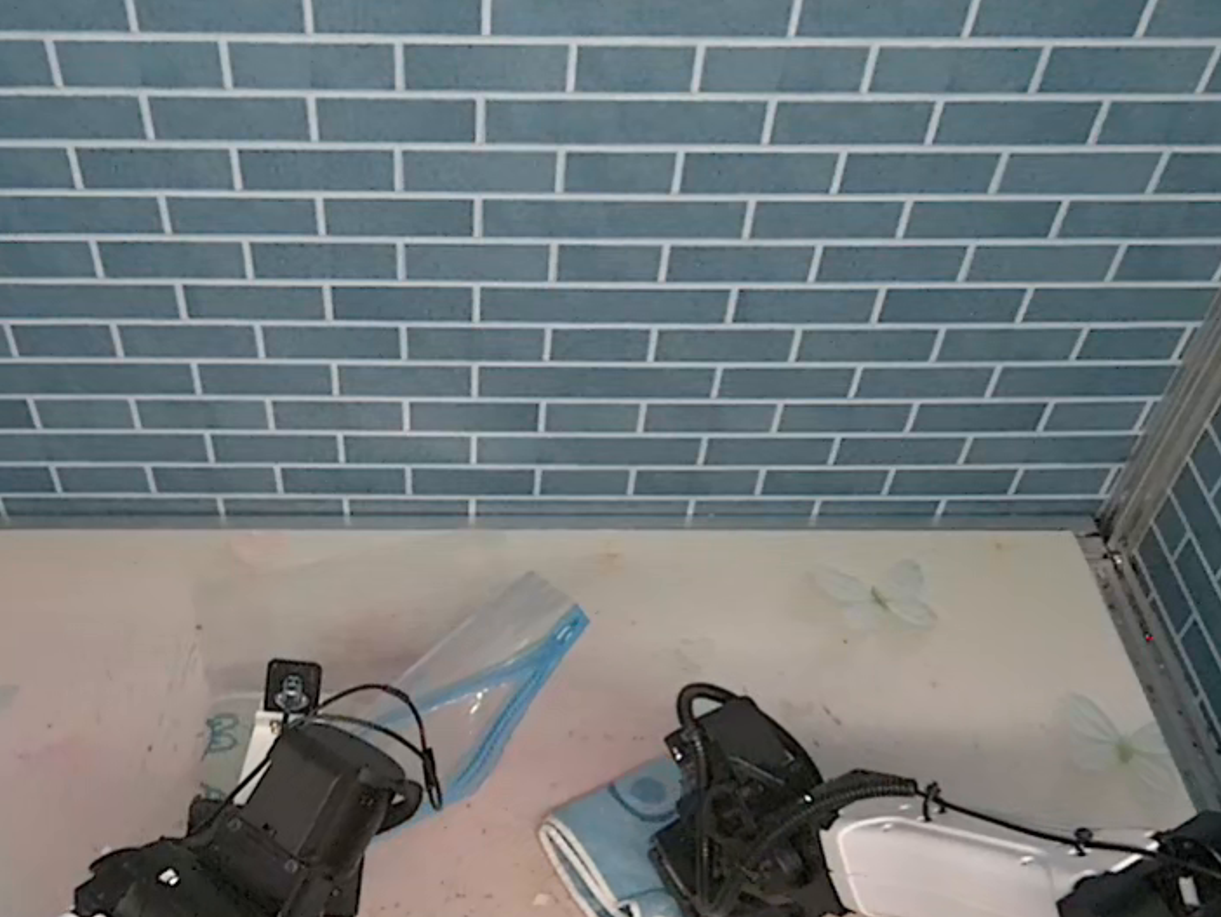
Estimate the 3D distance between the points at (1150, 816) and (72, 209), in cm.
99.9
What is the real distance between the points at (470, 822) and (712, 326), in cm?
47.0
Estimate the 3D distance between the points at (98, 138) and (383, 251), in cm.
23.2
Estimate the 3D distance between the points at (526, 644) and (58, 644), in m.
0.513
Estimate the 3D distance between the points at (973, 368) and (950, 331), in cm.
4.7
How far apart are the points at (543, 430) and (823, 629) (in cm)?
31.4
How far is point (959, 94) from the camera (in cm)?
94.3
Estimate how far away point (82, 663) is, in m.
1.126
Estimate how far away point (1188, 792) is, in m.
1.074
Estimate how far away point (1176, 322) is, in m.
1.106
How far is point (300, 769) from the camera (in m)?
0.611
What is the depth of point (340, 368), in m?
1.138
